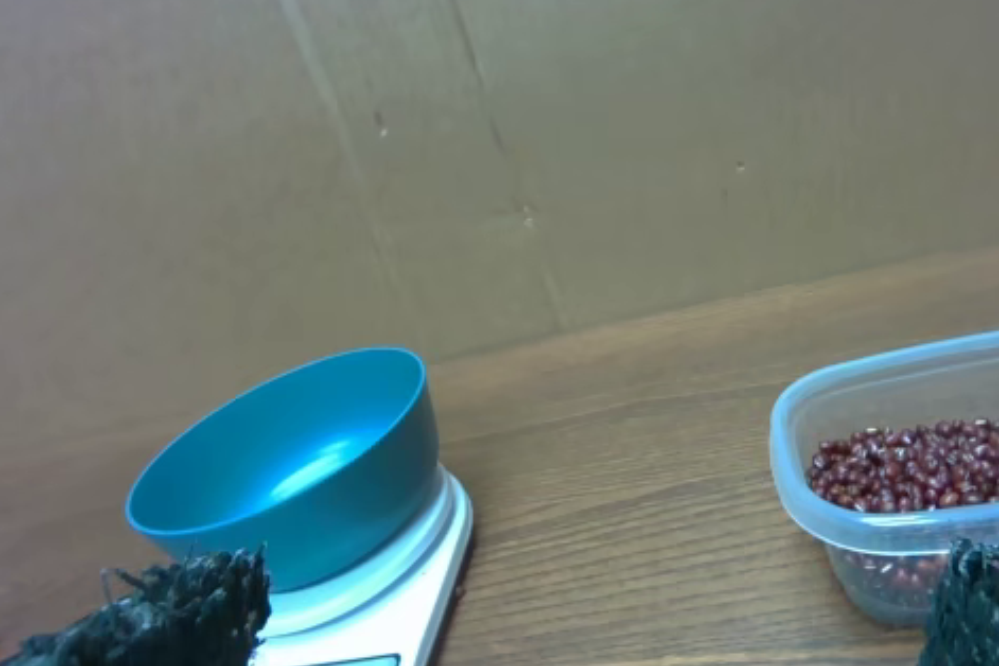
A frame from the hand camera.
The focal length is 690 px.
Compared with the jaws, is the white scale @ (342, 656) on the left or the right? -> Left.
